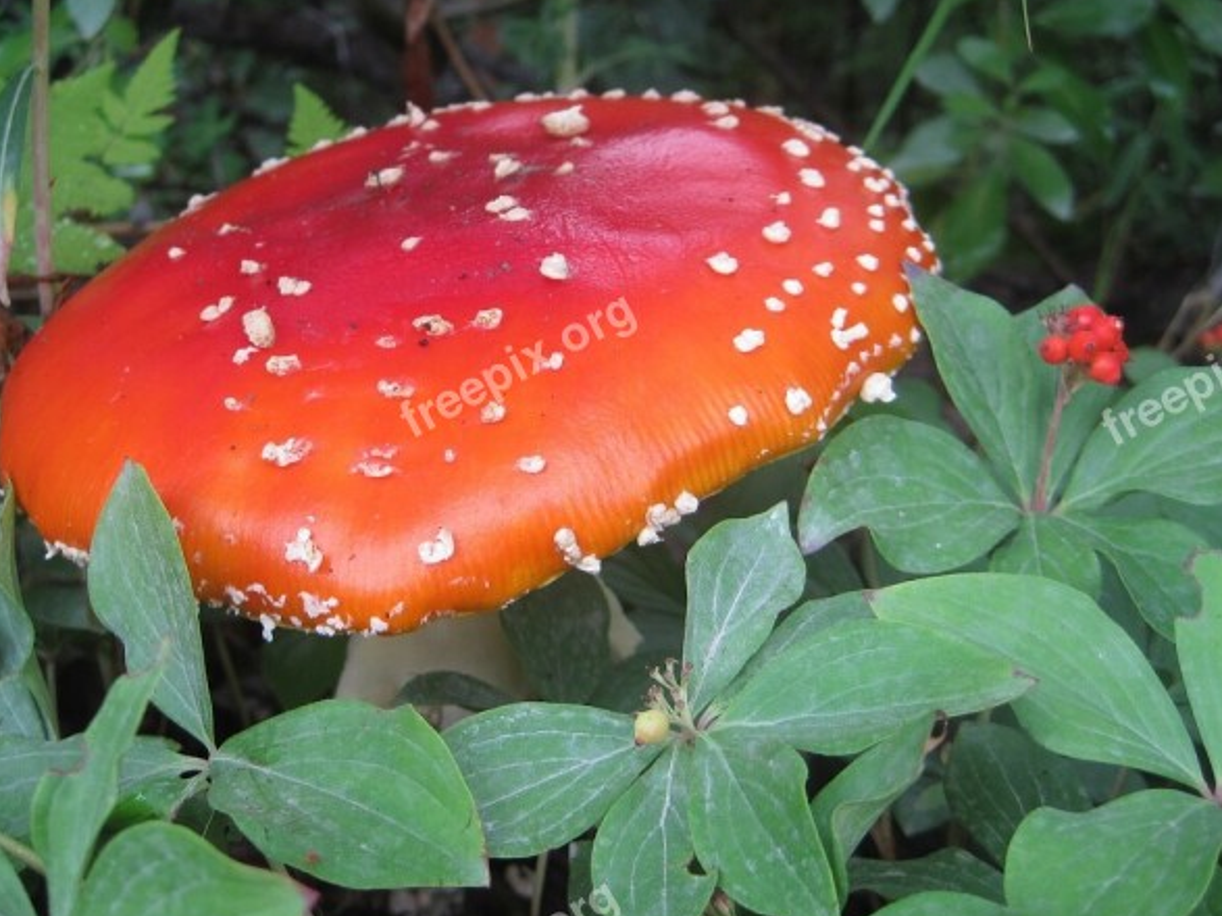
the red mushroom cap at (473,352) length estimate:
173 mm
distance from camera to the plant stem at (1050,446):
319 mm
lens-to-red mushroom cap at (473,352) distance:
315 mm
